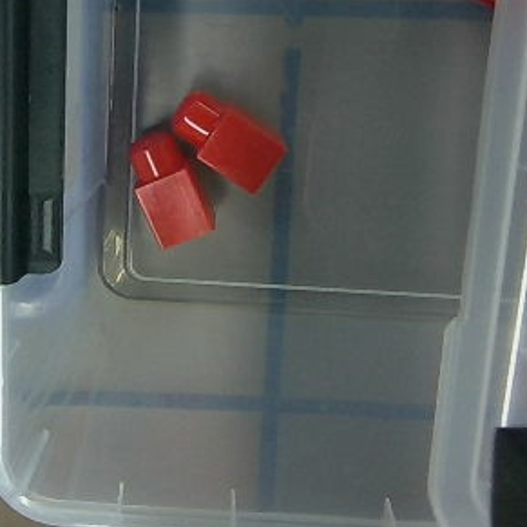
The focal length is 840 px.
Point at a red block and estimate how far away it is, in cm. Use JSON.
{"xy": [230, 142], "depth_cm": 42.5}
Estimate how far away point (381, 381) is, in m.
0.486
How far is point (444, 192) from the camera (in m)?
0.461
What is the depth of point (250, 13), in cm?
44.3
